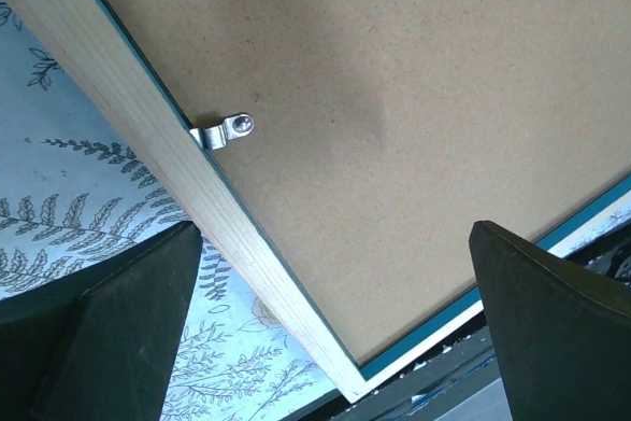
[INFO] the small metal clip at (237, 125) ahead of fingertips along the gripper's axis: 19 mm.
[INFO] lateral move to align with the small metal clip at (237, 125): Left by 31 mm.
